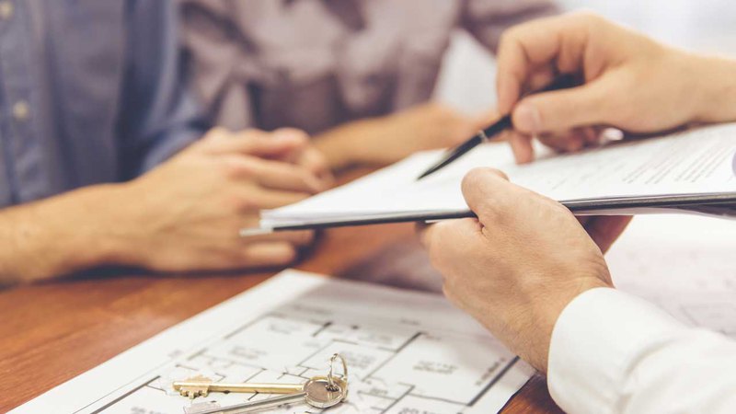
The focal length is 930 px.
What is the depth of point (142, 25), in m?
0.808
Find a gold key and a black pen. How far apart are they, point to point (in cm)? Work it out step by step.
Gold key: pixel (231, 387), depth ≈ 43.2 cm
Black pen: pixel (496, 128), depth ≈ 57.0 cm
Difference across the image ≈ 19.3 cm
Depth difference = 57.0 − 43.2 = 13.8 cm
Total distance = √(difference across the image² + depth difference²) = √(19.3² + 13.8²) = 23.7 cm
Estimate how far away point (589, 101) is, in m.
0.540
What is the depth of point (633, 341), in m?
0.390
